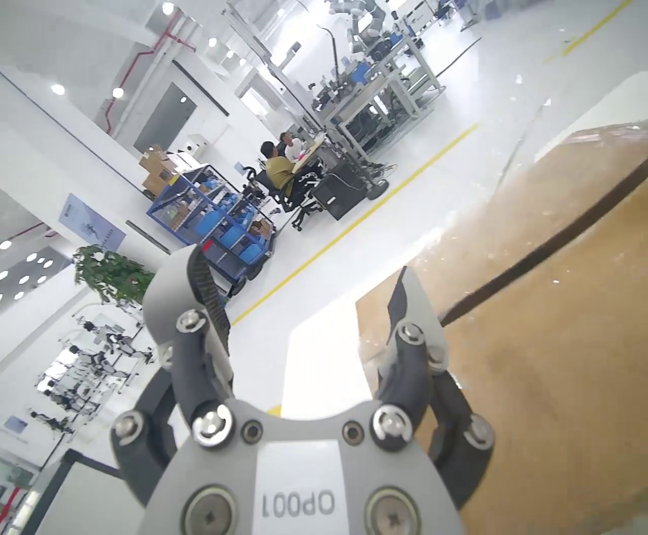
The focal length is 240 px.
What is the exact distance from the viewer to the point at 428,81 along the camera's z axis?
305.4 centimetres

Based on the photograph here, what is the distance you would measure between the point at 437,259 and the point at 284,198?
3433 mm

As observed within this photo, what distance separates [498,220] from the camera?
23.2 cm

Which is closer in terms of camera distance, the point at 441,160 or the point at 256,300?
the point at 441,160

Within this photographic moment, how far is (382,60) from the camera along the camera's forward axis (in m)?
2.945

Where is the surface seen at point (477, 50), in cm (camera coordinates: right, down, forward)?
(231.3, -290.4, 302.1)

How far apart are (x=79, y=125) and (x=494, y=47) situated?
5.673 metres

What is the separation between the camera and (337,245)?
2.370 meters

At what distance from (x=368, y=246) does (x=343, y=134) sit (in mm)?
2091

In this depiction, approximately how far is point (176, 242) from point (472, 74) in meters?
4.323

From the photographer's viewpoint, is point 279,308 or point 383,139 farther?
point 383,139

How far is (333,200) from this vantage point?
8.786 ft

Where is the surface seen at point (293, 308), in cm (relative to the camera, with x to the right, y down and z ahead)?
(-12.8, 41.1, 221.0)

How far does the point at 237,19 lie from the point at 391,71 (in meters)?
1.963

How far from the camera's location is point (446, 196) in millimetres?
1642

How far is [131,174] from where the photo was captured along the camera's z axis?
3471mm

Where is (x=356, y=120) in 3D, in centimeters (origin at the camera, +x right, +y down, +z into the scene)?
(72.0, -212.4, 354.8)

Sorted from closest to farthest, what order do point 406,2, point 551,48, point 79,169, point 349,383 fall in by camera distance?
point 349,383, point 551,48, point 79,169, point 406,2

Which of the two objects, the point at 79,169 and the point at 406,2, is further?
the point at 406,2

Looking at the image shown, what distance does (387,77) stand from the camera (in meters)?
2.763

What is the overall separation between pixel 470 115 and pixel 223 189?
3476mm

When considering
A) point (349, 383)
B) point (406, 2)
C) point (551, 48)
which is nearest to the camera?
point (349, 383)

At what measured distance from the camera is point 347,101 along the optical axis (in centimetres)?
318.3
